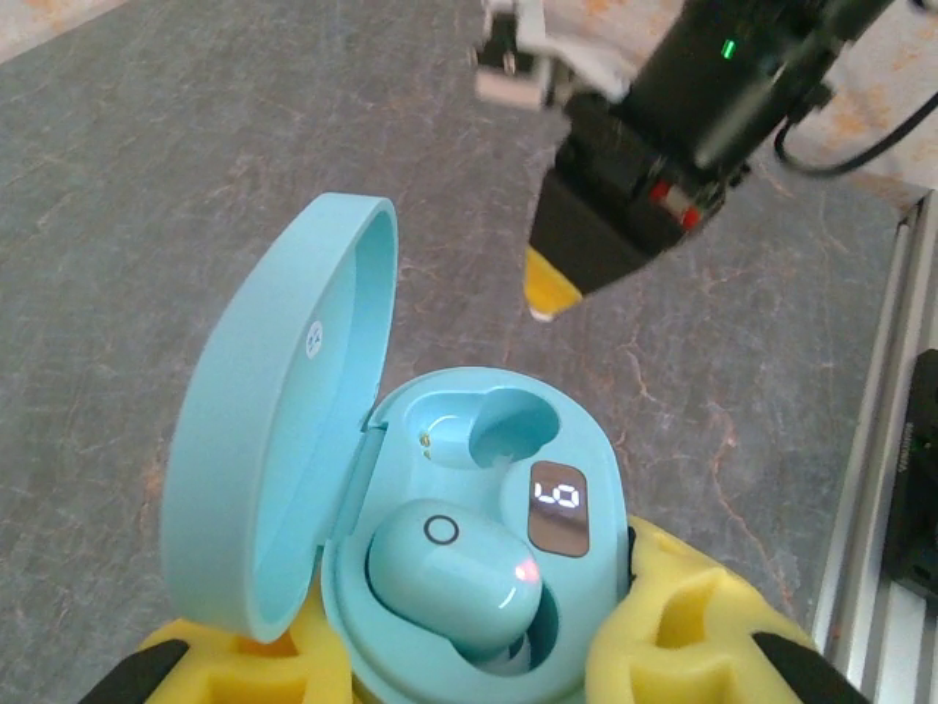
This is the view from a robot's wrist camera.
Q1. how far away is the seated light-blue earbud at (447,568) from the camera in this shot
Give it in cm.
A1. 6.6cm, roughly.

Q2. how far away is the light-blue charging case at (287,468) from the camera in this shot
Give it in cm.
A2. 7.7cm, roughly.

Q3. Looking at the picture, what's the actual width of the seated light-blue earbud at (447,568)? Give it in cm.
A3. That'd be about 1.4cm.

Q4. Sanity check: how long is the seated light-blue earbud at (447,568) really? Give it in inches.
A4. I'd guess 0.8in.

